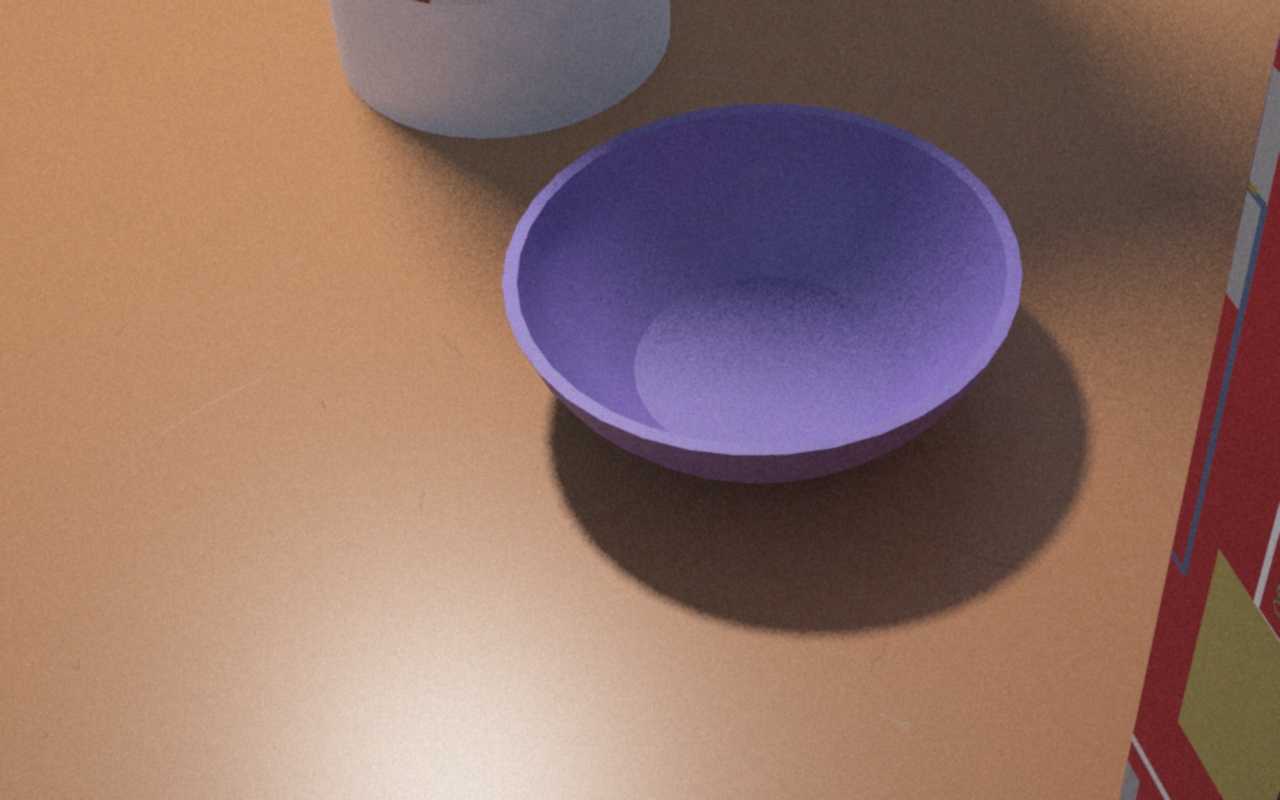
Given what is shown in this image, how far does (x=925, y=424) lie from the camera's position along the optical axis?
1.248ft

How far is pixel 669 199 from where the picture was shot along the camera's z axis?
44.4cm

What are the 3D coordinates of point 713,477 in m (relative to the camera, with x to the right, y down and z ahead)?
(0.014, 0.015, 0.386)

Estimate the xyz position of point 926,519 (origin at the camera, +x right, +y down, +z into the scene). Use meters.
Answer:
(0.058, 0.024, 0.399)

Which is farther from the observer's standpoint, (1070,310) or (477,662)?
(1070,310)

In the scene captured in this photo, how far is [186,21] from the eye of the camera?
1.760ft

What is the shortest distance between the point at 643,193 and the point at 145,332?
0.389 ft

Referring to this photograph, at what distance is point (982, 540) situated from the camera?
1.294ft

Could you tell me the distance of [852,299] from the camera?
0.44m

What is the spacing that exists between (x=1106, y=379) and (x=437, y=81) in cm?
17.7

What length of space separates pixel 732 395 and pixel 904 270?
0.05 m

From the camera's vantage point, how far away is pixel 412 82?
486 millimetres

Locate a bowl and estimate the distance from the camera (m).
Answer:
[762,289], 0.443 m

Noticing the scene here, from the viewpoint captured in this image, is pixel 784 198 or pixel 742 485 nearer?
pixel 742 485

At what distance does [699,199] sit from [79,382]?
14.5cm

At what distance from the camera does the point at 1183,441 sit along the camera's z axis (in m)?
0.41

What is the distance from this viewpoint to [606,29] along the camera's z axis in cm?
48.3

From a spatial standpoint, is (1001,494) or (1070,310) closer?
(1001,494)
